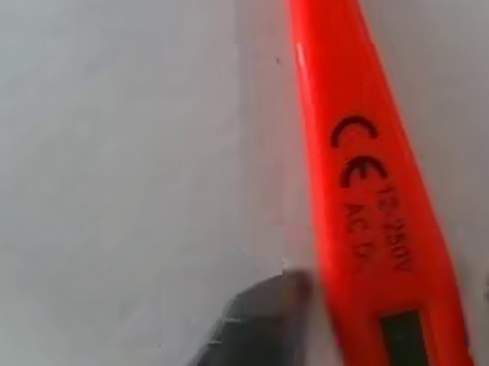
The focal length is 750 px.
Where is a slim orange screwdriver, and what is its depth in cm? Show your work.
Pixel: (381, 275)
Opposite edges: (315, 245), (434, 215)
Span in the image = √((434 - 315)² + (245 - 215)²) = 123 px
Physical span ≈ 1.7 cm
Depth = focal length × physical span / span in the image = 750 × 1.7 / 123 = 10.4 cm
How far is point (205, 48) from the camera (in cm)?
9.7
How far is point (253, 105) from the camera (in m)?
0.10
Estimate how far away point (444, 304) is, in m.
0.10
